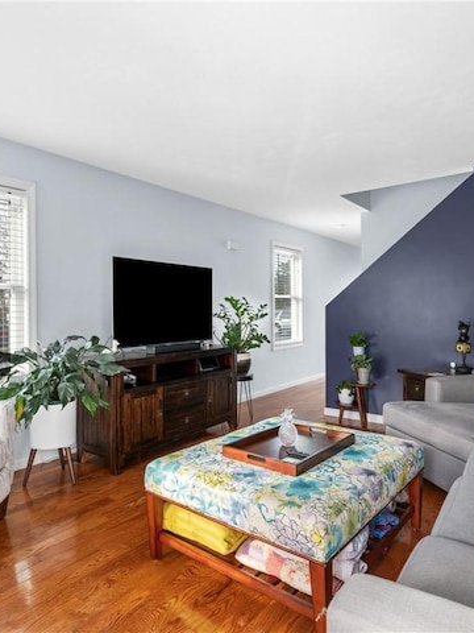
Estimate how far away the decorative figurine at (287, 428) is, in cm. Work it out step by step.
Edges: (287, 408), (287, 447)
Actual span ≈ 19.5 cm
Span in pixels = 447 − 408 = 39 px
Focal length ≈ 430 px
Depth = focal length × actual span / span in pixels = 430 × 19.5 / 39 = 215.0 cm
